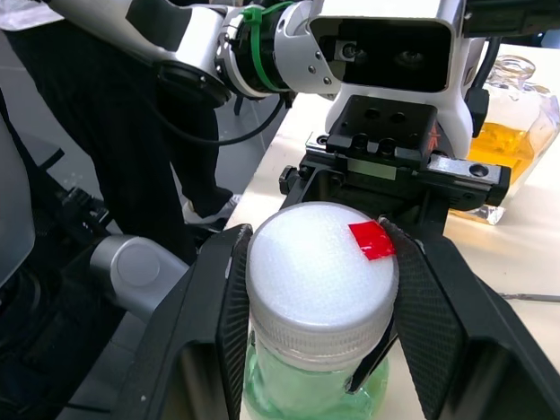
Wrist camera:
When you look at this picture and think about how far things are from the camera, which would you say is nearer, point (127, 274) or point (319, 385)?
Point (319, 385)
When you look at this picture and think about how far things are from the camera, which would you say is nearer, point (355, 133) or point (217, 354)?
Point (217, 354)
When you look at this picture and think about how far things are from the camera, which would you say is nearer, point (385, 15) or point (547, 124)?
Point (385, 15)
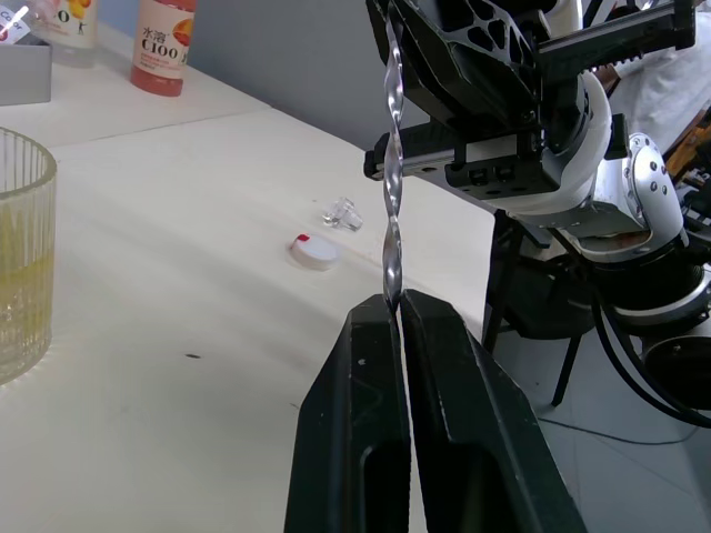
When you look at this picture and think about how far things are from the camera, which would you say is nearer, point (250, 250) or point (649, 47)?
Point (649, 47)
When you look at this picture and think about how far things are from the camera, which would you say is nearer, point (661, 29) or point (41, 52)?
Point (661, 29)
When you look at this picture and think about how far things are from the camera, which would you say is nearer, point (388, 384) or point (630, 235)?
Point (388, 384)
